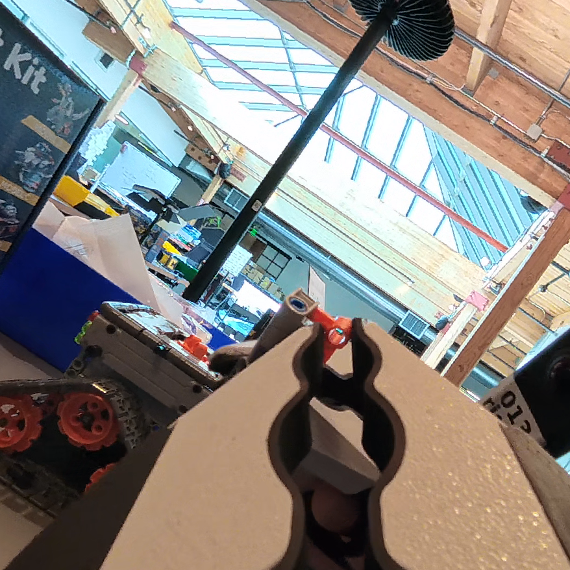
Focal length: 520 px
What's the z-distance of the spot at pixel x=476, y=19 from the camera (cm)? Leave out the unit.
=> 401.2
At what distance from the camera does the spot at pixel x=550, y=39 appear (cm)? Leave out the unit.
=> 370.5
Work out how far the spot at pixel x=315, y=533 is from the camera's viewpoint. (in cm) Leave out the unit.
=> 19.5
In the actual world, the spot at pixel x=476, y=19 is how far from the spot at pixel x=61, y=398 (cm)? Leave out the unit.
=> 442.3
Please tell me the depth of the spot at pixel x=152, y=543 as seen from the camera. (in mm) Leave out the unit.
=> 70
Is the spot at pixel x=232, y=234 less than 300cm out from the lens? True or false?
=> true
